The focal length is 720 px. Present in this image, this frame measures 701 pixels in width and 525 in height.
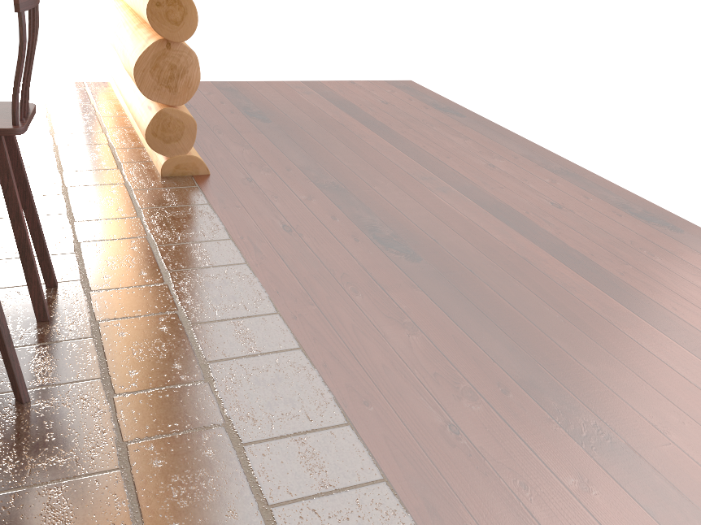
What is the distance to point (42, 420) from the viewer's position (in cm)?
249

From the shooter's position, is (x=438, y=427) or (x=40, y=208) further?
(x=40, y=208)

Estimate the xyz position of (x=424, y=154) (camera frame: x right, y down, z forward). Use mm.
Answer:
(577, -853, 5705)

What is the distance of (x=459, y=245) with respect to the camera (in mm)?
4190

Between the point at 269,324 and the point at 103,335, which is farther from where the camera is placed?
the point at 269,324

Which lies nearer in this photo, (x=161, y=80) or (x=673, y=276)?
(x=673, y=276)

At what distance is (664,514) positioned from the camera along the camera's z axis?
2.41 metres

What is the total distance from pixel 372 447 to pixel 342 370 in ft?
1.52

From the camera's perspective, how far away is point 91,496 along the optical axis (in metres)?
2.21

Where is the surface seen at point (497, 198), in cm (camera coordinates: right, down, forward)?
(100, -43, 495)

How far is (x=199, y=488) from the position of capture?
2289 millimetres

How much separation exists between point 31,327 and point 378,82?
559 centimetres

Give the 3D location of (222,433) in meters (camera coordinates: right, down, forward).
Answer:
(-0.45, 0.61, 2.53)

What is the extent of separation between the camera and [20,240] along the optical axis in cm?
289

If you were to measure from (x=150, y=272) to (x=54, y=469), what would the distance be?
1.39 meters

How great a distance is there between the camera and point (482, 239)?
170 inches

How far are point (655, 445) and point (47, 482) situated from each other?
2.15 metres

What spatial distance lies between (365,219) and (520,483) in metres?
2.24

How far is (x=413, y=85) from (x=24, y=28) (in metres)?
5.76

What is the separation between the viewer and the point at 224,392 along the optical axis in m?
2.74

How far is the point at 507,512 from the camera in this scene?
2338 millimetres

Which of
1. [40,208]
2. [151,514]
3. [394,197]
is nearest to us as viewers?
[151,514]

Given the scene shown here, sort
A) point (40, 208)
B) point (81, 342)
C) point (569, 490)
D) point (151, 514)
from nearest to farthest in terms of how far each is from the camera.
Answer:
point (151, 514) < point (569, 490) < point (81, 342) < point (40, 208)
